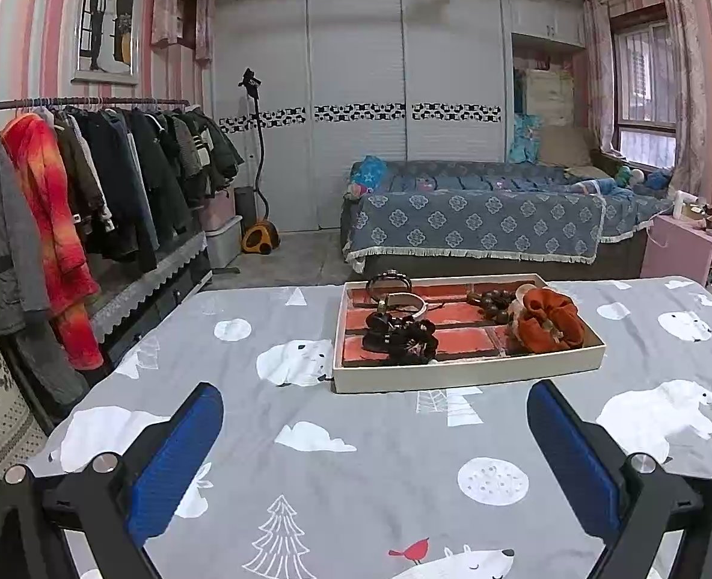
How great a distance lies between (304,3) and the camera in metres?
2.836

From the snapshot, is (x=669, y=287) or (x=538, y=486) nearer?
(x=538, y=486)

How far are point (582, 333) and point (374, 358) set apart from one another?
0.259 metres

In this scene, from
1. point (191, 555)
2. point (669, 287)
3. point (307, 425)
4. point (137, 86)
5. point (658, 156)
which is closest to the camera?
point (191, 555)

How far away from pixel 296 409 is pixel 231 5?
159.27 inches

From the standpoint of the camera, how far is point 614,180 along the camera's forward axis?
251.8 centimetres

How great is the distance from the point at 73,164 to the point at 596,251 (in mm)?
2467

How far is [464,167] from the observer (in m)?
3.257

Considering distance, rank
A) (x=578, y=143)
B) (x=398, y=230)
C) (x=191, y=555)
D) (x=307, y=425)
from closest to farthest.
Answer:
(x=191, y=555) < (x=307, y=425) < (x=398, y=230) < (x=578, y=143)

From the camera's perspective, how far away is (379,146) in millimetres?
3451

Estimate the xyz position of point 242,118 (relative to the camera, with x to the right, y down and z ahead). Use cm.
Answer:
(-115.3, -169.9, 334.0)

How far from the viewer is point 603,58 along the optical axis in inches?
95.86

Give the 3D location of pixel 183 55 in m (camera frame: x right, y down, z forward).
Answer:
(-1.602, -2.109, 2.626)

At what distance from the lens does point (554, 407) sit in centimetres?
8.8

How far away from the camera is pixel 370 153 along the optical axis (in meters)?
3.482

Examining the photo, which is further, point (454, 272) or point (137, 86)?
point (137, 86)

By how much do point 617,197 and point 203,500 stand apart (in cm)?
222.0

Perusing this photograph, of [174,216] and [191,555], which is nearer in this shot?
[191,555]

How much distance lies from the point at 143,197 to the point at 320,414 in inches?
65.23

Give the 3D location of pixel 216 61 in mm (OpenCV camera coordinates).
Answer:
(-1441, -2290, 3074)

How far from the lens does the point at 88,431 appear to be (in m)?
0.324

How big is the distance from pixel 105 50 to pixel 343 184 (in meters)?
2.549

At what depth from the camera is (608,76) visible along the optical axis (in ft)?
8.195
